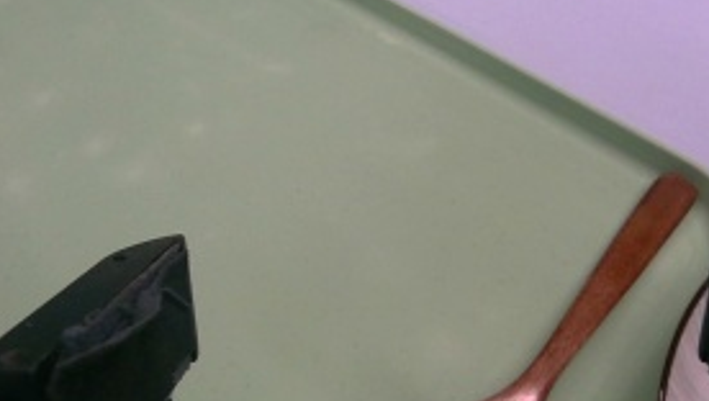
Please report the distance between the lens and the tray seen at column 242, row 137. [cm]

24.4 cm

Taking the spoon seen at column 589, row 314 as the reference, how far behind it is the spot at column 68, row 186 in depth? [cm]

6.1 cm

How much farther off is the spot at column 258, row 50 than the spot at column 68, row 183? [cm]

4.0 cm

Roughly how much farther back than the spot at column 114, row 194 is the spot at column 638, row 8? [cm]

4.8 cm

What is the Euclidean distance between the spoon seen at column 589, row 314 and the tray seen at column 242, row 137? [cm]

15.5 cm

How far does the camera sit from the spot at column 682, row 348? [cm]

14.4 cm

Let me check the distance from the spot at column 68, row 186 to the spot at column 114, row 194. [cm]

2.1 cm

